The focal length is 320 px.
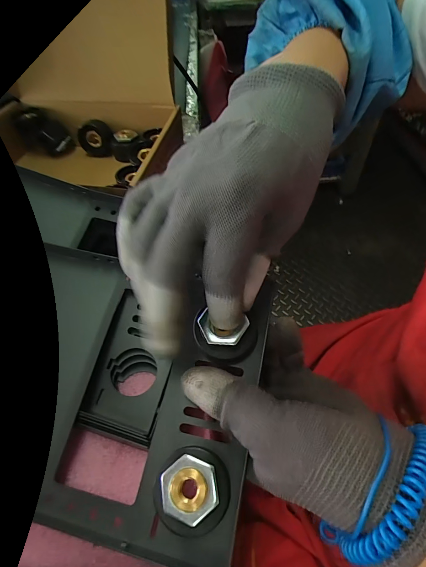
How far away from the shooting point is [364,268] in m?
1.306

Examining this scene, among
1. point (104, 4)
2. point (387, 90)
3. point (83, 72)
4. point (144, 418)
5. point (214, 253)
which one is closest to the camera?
point (214, 253)

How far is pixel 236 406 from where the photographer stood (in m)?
0.156

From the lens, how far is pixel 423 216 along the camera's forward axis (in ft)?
4.878

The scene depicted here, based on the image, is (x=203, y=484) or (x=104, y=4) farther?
(x=104, y=4)

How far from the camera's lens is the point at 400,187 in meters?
1.451

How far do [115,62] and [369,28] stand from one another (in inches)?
11.07

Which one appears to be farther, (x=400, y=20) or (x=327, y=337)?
(x=327, y=337)

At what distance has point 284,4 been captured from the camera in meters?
0.238

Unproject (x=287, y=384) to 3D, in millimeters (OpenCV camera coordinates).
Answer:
(45, 62, 199)

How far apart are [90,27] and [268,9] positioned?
0.197m

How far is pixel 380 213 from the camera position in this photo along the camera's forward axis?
4.903ft

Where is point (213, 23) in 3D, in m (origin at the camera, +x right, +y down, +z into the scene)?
(0.002, -0.825, 1.028)

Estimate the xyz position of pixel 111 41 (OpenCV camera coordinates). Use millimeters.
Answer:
(-108, -259, 348)

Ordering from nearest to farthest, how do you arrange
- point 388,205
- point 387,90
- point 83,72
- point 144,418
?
1. point 144,418
2. point 387,90
3. point 83,72
4. point 388,205

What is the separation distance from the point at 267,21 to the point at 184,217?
213mm

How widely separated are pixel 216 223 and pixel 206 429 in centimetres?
11.4

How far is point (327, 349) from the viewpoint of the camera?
404 millimetres

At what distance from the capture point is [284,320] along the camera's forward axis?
21.9cm

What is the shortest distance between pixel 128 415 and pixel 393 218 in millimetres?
1615

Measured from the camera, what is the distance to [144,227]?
15.7 cm

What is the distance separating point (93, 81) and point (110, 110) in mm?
35

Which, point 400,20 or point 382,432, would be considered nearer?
point 382,432
